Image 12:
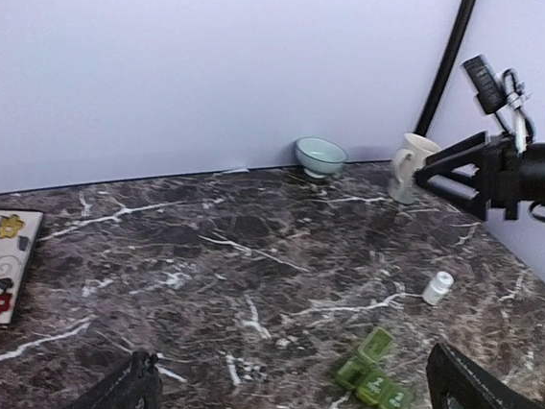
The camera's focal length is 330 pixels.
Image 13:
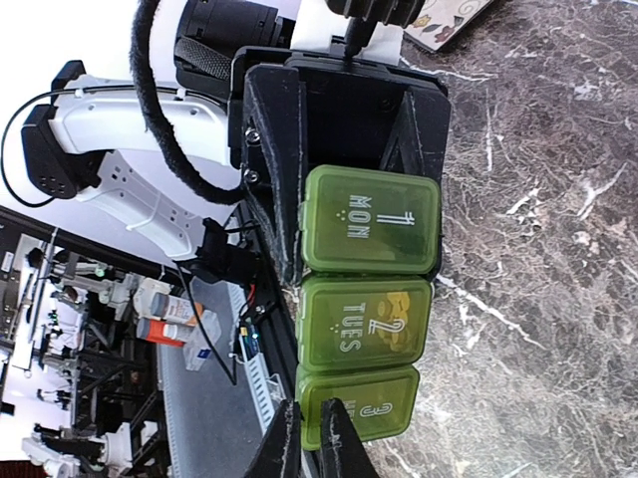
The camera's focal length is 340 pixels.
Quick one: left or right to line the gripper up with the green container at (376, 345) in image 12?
Right
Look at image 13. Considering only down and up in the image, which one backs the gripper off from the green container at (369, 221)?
Down
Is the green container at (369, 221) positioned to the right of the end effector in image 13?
Yes
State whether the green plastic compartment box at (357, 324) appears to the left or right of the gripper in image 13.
Right
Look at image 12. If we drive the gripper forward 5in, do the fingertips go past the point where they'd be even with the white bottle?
No
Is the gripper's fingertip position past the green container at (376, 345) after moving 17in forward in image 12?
Yes
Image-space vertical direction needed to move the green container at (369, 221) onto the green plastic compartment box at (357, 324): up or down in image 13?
Down
